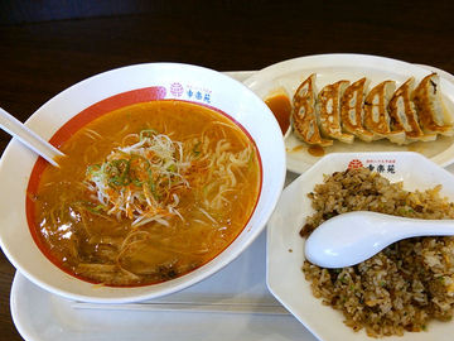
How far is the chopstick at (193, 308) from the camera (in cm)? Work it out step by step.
Endpoints: (73, 303), (287, 310)
True size ≈ 16.7 cm
Size in the image = √((287 - 73)² + (310 - 303)²) = 214 px
Focal length ≈ 440 px
Distance from the camera = focal length × true size / size in the image = 440 × 16.7 / 214 = 34.3 cm
